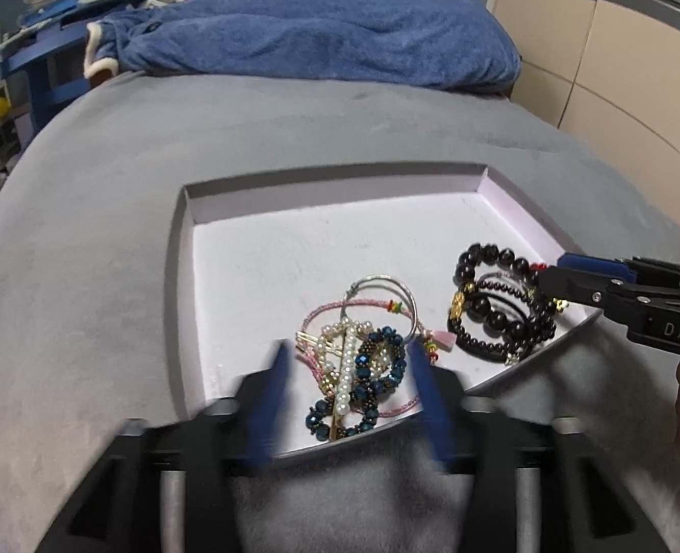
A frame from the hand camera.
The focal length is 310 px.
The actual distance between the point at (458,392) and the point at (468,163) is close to 26.3 cm.
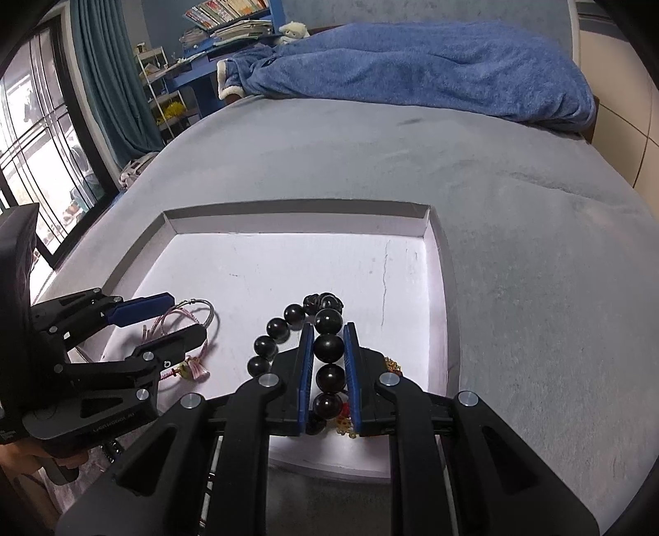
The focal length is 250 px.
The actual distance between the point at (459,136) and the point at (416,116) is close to 12.7 cm.
